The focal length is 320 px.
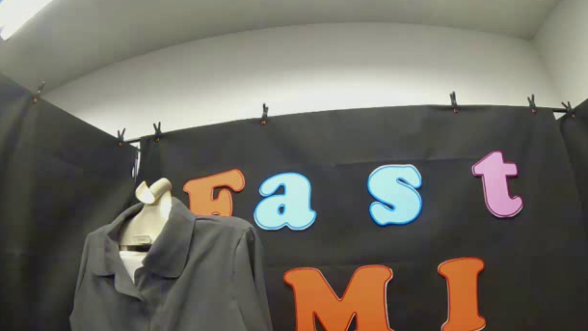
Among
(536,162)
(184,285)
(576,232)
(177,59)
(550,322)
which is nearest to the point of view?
(184,285)

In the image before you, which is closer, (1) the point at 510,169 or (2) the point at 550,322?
(2) the point at 550,322

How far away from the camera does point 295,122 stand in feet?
4.874

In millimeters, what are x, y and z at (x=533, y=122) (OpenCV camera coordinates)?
(1091, -290, 1172)

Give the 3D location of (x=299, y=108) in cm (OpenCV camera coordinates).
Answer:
(1.9, -40.5, 195.1)

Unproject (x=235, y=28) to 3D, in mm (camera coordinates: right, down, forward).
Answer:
(-560, -1297, 2385)

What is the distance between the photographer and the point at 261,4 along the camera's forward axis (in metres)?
2.136

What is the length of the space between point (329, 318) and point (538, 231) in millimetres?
910

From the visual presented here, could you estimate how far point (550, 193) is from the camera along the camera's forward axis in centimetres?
98.6

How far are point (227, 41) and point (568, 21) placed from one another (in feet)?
8.532

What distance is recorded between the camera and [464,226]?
1.024 meters

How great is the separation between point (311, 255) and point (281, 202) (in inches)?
10.77

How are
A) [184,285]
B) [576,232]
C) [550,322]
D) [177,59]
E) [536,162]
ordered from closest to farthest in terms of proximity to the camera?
1. [184,285]
2. [550,322]
3. [576,232]
4. [536,162]
5. [177,59]

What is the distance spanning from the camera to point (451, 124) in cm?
127.2

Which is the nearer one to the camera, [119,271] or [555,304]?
[119,271]

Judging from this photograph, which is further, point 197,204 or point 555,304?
point 197,204

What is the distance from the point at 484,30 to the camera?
203.4cm

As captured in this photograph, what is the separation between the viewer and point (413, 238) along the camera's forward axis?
1.050 metres

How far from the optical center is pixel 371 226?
43.93 inches

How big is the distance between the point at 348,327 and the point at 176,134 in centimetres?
139.4

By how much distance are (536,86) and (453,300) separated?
6.260 ft

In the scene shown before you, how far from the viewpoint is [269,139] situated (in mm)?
1460

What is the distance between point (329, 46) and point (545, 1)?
1715 mm
